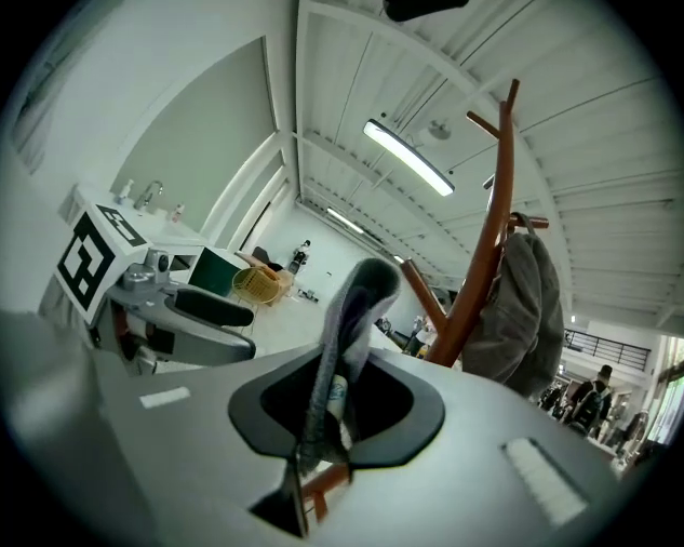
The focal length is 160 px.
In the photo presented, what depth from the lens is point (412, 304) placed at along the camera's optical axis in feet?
16.177

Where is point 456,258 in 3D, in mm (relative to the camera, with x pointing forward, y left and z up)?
(3247, -2588, 309)

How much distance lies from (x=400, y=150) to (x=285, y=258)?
3823 millimetres

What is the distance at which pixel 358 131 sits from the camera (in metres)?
1.683

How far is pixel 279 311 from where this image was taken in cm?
292.7

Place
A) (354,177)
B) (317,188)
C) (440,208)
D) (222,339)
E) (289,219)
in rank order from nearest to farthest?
(222,339) < (440,208) < (354,177) < (317,188) < (289,219)

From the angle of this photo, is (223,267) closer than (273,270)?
Yes

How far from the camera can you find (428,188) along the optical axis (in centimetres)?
198.9

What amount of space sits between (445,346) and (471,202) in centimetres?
244.1

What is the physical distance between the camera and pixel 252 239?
3711mm

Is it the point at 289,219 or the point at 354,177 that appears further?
the point at 289,219

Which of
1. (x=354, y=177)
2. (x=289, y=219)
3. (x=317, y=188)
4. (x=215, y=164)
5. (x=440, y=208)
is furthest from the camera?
(x=289, y=219)

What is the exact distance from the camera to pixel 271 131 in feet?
5.881

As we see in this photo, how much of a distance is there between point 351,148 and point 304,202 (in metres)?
2.471

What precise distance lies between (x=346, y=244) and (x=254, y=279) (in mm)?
2709

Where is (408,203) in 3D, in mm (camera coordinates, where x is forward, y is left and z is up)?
(2454, -1109, 1145)

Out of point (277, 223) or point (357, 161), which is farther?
point (277, 223)

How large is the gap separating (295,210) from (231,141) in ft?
9.692

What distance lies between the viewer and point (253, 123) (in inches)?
54.65

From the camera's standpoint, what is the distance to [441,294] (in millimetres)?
4845

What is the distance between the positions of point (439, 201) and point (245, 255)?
366.2cm

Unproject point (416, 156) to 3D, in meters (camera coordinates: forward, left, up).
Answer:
(1.298, -0.733, 1.140)

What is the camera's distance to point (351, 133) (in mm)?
1772
